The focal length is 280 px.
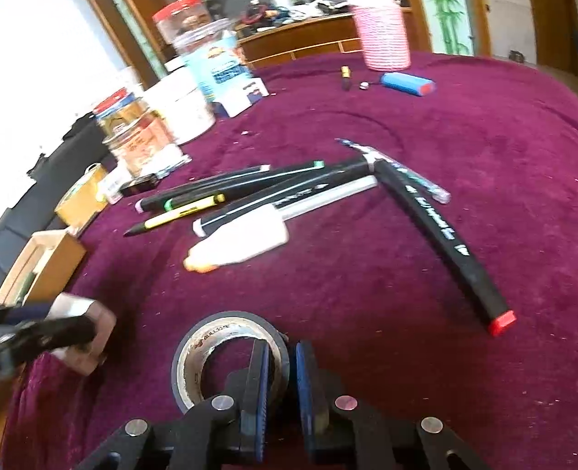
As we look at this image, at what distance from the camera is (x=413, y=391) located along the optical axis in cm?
10.0

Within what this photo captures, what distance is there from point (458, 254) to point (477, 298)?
0.025 m

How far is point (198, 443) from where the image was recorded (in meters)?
0.051

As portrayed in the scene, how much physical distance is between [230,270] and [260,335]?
2.86 inches

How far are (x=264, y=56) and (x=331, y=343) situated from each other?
4.070 ft

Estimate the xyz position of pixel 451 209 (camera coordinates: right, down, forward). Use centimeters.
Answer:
(10.7, -2.0, 16.3)

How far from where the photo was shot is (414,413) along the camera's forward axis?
0.093m

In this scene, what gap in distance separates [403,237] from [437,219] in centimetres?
2.5

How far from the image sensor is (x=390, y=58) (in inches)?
14.65

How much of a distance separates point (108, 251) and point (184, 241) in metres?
0.123

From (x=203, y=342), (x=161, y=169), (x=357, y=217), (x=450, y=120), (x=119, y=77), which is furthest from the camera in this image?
(x=119, y=77)

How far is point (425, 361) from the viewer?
108 mm

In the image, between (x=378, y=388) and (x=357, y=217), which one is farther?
(x=357, y=217)

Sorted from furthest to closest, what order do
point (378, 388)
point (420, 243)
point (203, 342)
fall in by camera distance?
point (420, 243), point (203, 342), point (378, 388)

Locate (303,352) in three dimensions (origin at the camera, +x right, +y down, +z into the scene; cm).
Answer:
(0.6, 4.5, 10.1)

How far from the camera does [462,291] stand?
0.406 feet

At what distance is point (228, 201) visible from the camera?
9.24 inches

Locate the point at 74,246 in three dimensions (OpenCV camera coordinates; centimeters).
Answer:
(-24.7, 0.4, 25.6)

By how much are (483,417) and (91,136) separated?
1.640m

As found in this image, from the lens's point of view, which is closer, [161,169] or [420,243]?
[420,243]

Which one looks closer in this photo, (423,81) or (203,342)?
(203,342)

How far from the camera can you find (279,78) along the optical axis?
1.633 ft

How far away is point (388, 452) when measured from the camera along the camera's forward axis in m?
0.048
